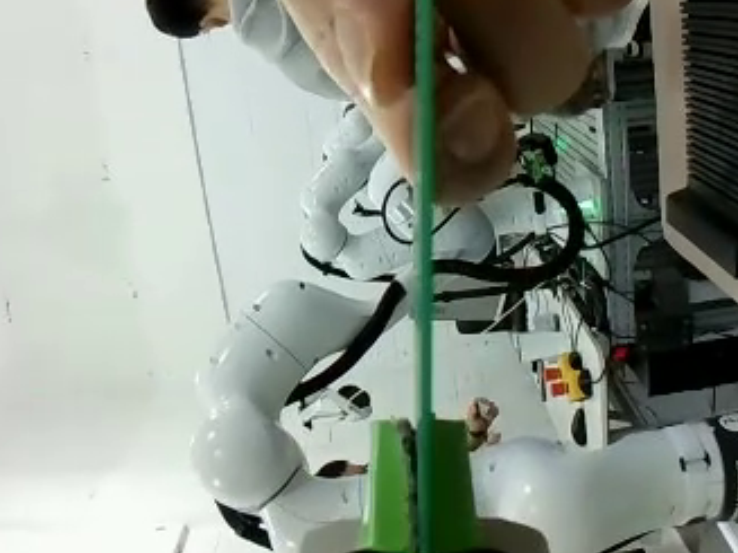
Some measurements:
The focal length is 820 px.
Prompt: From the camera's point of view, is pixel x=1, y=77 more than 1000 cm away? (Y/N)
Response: N

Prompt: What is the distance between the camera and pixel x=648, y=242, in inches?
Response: 79.8

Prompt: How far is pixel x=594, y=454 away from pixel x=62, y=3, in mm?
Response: 4712

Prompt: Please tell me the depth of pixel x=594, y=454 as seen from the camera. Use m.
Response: 0.838

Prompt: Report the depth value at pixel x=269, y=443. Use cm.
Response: 87.5

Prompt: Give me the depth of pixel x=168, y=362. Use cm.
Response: 565.2

